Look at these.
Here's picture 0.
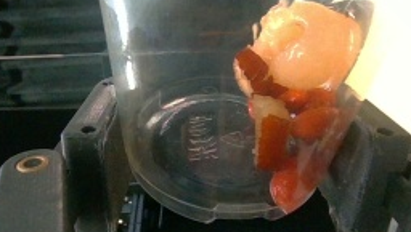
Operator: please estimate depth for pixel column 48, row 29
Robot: 222 cm.
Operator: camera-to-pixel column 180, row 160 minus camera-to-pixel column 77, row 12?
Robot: -214 cm.
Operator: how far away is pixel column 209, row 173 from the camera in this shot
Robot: 8 cm.
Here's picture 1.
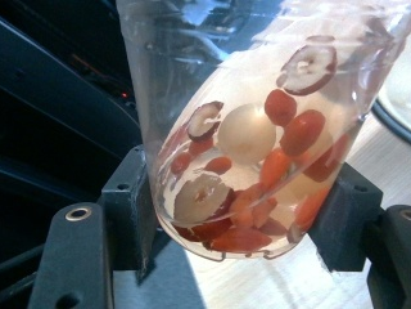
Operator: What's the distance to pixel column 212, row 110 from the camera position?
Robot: 6 cm.
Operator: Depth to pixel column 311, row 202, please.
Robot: 8 cm.
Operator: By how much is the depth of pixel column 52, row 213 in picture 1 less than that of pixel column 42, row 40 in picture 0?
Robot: 102 cm.
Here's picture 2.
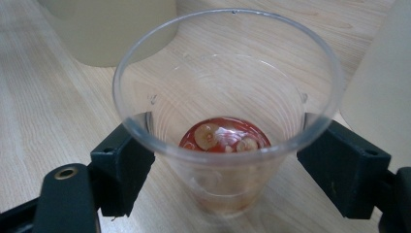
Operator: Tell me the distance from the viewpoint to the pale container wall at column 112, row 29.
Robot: 19 cm.
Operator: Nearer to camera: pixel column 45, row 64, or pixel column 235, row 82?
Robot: Pixel column 235, row 82.
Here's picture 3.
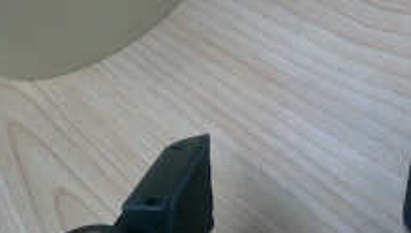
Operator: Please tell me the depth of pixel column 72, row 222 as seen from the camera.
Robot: 14 cm.
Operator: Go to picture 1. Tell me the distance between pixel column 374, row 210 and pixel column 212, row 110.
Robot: 5 cm.
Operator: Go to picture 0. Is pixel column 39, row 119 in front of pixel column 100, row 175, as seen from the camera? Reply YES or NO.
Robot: NO.
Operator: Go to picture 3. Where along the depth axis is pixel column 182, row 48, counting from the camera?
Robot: 17 cm.
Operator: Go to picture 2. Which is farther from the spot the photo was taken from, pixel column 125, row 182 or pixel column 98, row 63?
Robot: Pixel column 98, row 63.
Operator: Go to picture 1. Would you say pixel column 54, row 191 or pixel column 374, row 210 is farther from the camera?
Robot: Pixel column 54, row 191.
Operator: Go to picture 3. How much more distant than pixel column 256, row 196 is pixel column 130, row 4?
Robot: 6 cm.
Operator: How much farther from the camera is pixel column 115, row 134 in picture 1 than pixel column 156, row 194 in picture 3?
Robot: 126 cm.
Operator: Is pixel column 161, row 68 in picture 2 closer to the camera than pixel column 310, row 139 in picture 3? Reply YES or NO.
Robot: YES.
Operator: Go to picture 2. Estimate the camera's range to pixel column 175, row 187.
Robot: 14 cm.
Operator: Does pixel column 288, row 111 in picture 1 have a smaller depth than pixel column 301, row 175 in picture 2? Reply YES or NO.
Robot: YES.
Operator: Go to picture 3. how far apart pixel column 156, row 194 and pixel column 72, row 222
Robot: 8 cm.
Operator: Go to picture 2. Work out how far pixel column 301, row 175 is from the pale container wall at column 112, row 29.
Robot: 20 cm.
